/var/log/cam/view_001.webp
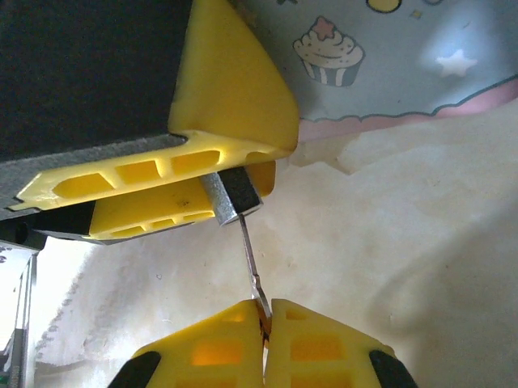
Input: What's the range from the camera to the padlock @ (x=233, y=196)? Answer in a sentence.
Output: I'd estimate 79 mm.
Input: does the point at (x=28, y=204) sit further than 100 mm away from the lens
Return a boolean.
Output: false
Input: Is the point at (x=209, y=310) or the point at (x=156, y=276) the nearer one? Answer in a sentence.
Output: The point at (x=209, y=310) is closer.
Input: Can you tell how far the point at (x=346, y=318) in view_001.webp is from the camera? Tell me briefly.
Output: Estimated at 98 mm.
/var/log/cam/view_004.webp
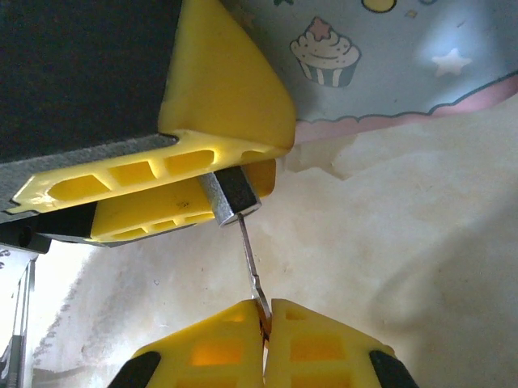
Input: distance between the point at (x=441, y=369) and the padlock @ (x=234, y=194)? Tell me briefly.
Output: About 65 mm, straight-line.
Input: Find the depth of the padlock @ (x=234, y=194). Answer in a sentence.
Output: I'd estimate 78 mm.
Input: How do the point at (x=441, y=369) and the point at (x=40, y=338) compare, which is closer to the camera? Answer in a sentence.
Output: The point at (x=441, y=369) sits closer.
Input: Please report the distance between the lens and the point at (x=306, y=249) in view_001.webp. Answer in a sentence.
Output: That's 119 mm.
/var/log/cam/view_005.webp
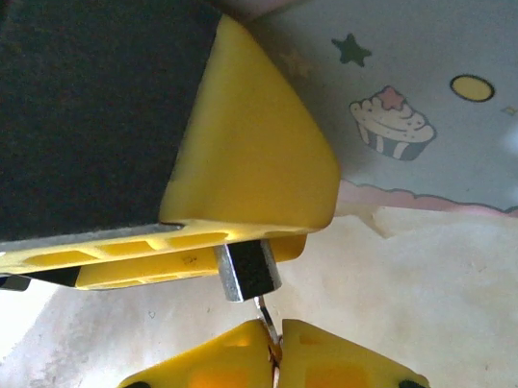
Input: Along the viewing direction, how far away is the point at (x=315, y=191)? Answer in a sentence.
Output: The depth is 73 mm.
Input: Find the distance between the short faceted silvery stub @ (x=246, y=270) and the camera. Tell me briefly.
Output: Somewhere near 75 mm.
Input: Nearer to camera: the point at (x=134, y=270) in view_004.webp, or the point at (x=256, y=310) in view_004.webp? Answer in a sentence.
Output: The nearer one is the point at (x=256, y=310) in view_004.webp.
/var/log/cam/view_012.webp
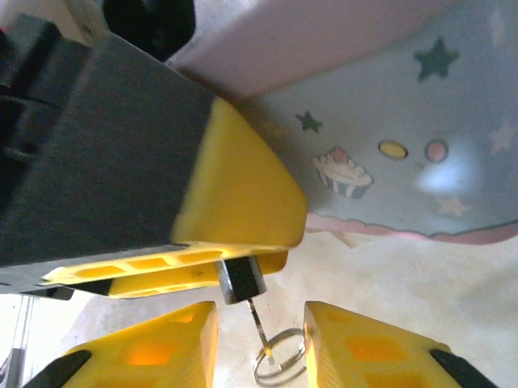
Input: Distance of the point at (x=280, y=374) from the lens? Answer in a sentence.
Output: It's about 130 mm away.
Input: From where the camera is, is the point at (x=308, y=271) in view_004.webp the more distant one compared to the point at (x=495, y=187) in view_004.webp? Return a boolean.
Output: true
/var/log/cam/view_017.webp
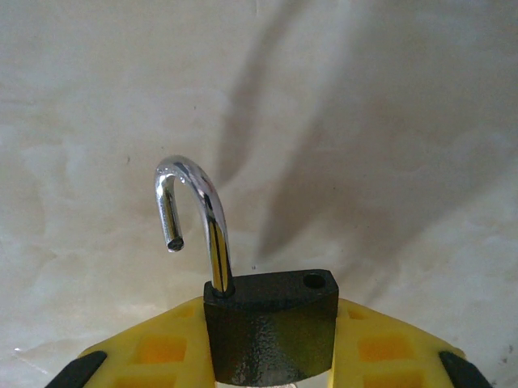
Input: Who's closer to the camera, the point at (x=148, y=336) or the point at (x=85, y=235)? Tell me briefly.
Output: The point at (x=148, y=336).
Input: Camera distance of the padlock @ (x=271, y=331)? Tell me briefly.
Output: Looks like 70 mm.
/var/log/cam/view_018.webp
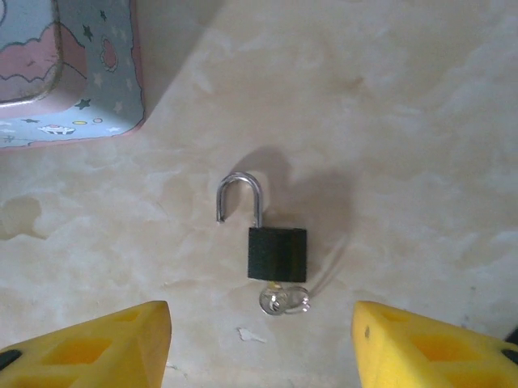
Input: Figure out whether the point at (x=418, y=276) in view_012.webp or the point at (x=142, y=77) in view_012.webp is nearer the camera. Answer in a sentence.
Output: I'd say the point at (x=142, y=77) in view_012.webp.
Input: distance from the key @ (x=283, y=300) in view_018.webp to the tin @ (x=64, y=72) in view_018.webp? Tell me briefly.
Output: Best guess: 150 mm.
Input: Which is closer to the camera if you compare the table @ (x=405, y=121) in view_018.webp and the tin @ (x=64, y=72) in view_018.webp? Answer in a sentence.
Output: The tin is nearer the lens.
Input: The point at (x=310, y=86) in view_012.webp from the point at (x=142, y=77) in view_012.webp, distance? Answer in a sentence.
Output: It comes to 37 mm.
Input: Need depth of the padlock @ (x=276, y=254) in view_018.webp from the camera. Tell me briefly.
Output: Roughly 168 mm from the viewpoint.
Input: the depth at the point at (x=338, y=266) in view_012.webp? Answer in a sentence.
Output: The depth is 136 mm.
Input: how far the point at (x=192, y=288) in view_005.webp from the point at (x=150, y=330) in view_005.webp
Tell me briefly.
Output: About 34 mm, straight-line.
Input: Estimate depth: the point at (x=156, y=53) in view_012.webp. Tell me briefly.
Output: About 132 mm.
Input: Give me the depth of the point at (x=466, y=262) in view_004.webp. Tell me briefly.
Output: Somewhere near 80 mm.
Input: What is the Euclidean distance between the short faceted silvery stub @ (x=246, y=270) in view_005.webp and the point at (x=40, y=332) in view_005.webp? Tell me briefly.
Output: About 304 mm apart.
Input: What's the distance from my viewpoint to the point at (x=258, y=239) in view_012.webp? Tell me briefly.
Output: About 75 mm.
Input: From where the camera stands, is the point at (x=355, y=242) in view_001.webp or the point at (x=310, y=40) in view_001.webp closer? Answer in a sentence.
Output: The point at (x=310, y=40) in view_001.webp sits closer.
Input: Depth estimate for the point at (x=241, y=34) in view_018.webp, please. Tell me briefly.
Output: About 184 mm from the camera.
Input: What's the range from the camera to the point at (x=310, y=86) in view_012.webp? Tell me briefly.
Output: About 63 mm.
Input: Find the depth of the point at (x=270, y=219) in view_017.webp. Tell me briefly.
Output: About 97 mm.
